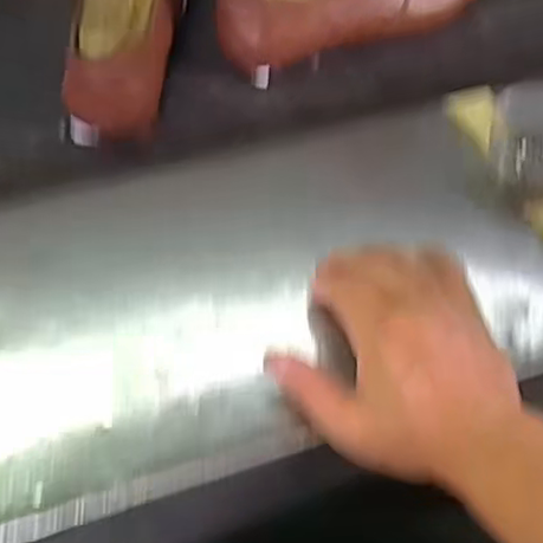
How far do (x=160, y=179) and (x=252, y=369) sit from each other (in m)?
0.204

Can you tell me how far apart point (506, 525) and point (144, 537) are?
0.186 meters

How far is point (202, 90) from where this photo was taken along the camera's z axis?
650 millimetres

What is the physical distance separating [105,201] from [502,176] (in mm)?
270

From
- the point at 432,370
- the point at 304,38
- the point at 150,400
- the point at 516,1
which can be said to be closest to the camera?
the point at 432,370

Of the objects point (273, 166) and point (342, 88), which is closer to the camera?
point (273, 166)

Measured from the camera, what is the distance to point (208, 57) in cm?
67.5

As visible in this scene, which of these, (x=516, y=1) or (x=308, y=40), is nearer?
(x=308, y=40)

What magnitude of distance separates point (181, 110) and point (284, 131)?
0.087 meters

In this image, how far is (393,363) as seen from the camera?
0.376 m

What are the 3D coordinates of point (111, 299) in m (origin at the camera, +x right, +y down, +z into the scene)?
(-0.096, 0.017, 0.465)

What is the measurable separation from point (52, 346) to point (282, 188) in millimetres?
195

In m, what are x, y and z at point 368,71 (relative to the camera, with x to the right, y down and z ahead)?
(0.083, -0.171, 0.665)

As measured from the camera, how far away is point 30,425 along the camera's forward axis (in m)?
0.412

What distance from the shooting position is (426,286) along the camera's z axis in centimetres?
41.2

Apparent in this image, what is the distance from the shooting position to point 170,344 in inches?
17.40

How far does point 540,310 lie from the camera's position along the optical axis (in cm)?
45.1

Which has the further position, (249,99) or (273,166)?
(249,99)

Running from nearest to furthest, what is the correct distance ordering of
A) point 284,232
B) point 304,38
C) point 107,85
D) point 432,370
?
1. point 432,370
2. point 284,232
3. point 107,85
4. point 304,38

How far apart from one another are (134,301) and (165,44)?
0.254m

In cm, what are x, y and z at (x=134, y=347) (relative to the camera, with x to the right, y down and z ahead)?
(-7.8, 4.3, 44.1)

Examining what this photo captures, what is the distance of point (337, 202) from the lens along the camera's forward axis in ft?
1.741

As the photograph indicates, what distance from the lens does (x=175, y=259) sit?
0.487m
